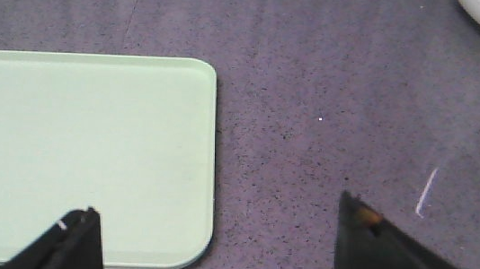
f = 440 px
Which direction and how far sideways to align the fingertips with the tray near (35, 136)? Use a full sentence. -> To line the gripper up with the tray near (35, 136), it needs to move 16.6 centimeters to the left.
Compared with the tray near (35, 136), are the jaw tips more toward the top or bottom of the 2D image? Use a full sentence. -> The jaw tips are nearer the bottom of the 2D image than the tray near (35, 136).
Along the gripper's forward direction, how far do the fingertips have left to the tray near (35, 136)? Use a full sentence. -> In the gripper's forward direction, the gap from the tips to the tray near (35, 136) measures 28.5 centimeters.
